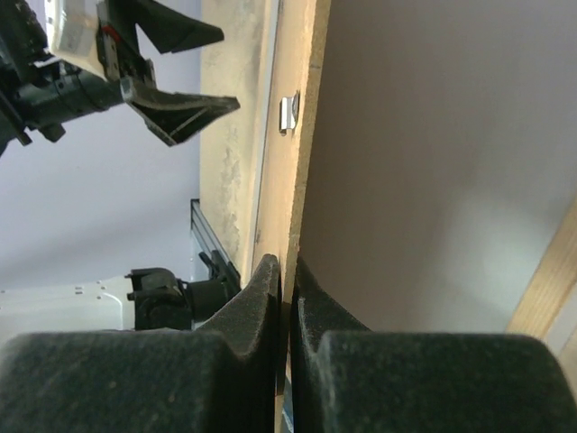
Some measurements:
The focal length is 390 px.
As for the surface at column 438, row 308 and the surface at column 148, row 198, the farther away is the surface at column 148, row 198.
As for the surface at column 178, row 134 and the surface at column 179, row 67, the farther away is the surface at column 179, row 67.
As for the surface at column 448, row 104 and the surface at column 189, row 229, the farther away is the surface at column 189, row 229.
